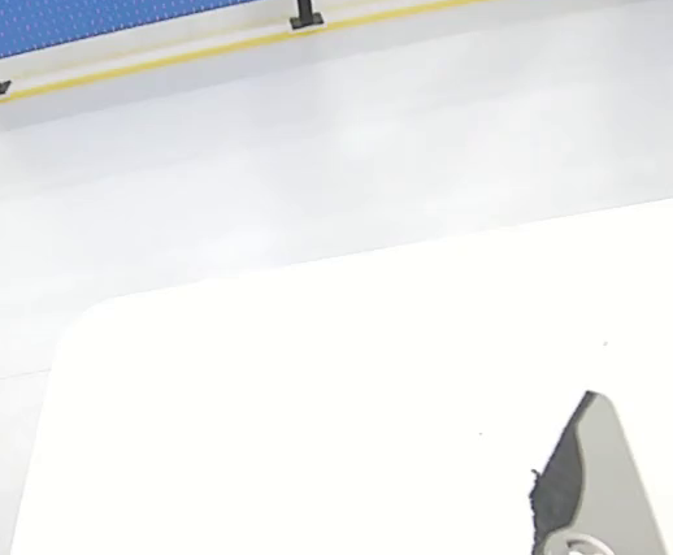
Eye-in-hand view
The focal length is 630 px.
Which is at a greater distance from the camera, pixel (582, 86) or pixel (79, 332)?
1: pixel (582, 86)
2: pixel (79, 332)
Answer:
1: pixel (582, 86)
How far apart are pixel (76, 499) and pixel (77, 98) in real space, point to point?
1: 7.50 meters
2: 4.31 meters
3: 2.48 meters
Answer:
3: 2.48 meters
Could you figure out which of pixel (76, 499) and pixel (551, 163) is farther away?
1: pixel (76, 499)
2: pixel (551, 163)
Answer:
2: pixel (551, 163)
